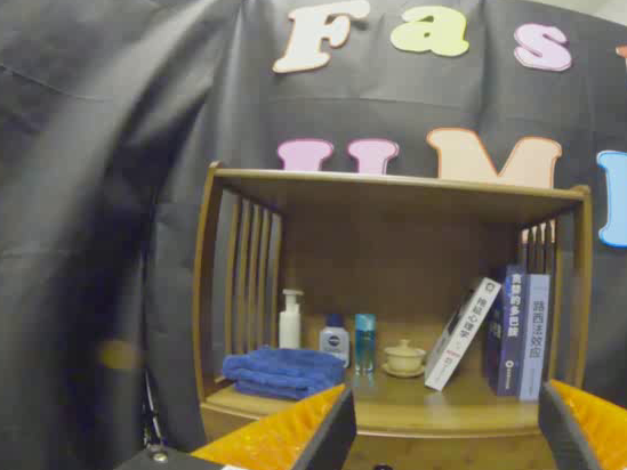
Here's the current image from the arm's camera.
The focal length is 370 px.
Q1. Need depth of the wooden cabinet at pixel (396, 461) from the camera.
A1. The camera is 40.9 centimeters from the wooden cabinet at pixel (396, 461).

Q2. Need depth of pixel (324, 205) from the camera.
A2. The camera is 70.8 centimeters from pixel (324, 205).

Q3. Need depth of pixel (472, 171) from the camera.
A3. The camera is 82.6 centimeters from pixel (472, 171).

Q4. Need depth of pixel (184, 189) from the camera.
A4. The camera is 95.9 centimeters from pixel (184, 189).

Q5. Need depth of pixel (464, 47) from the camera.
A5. The camera is 92.3 centimeters from pixel (464, 47).

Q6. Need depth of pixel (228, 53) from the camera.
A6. The camera is 105.0 centimeters from pixel (228, 53).

